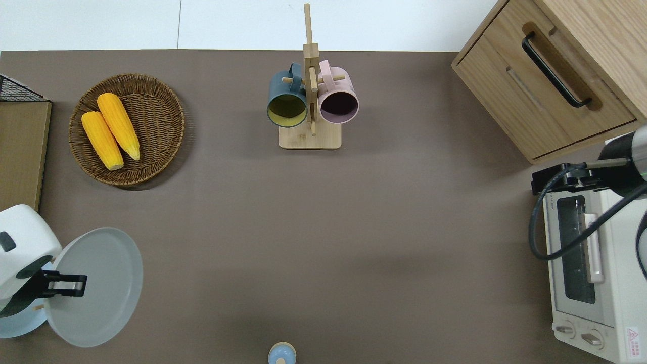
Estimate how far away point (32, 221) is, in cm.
36.1
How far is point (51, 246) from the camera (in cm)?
35.9
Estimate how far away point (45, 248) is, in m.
0.355
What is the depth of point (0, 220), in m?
0.352
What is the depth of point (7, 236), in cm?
34.7
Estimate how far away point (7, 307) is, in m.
0.372
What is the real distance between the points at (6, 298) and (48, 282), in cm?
7.5
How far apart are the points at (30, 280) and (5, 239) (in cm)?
7.4
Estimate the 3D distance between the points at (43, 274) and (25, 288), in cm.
3.0
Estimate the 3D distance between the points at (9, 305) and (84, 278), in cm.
8.8
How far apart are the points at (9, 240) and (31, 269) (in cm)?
3.6
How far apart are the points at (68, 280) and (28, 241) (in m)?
0.128
